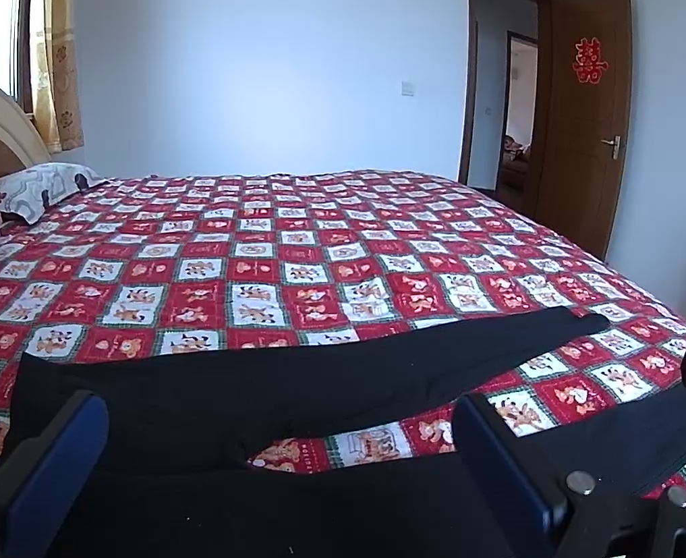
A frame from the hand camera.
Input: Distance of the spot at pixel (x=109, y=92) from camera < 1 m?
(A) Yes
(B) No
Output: (B) No
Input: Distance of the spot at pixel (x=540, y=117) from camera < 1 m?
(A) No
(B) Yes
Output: (A) No
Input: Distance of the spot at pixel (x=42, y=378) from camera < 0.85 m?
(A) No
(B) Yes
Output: (B) Yes
